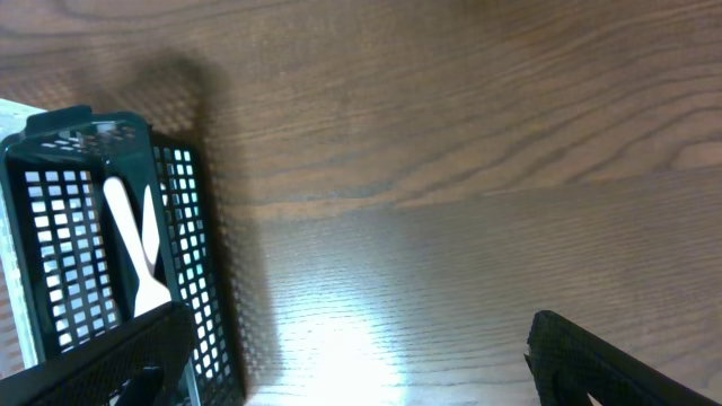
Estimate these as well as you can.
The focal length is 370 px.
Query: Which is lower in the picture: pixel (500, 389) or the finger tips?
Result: Pixel (500, 389)
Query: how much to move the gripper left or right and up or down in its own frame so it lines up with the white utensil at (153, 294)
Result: Left 0.190 meters / down 0.147 meters
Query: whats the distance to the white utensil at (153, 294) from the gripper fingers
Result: Approximately 0.311 meters
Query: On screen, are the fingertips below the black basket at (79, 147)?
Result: Yes
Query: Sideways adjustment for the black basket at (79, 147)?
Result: Left 0.234 meters
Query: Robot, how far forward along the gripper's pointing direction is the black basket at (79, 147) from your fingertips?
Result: Approximately 0.221 meters
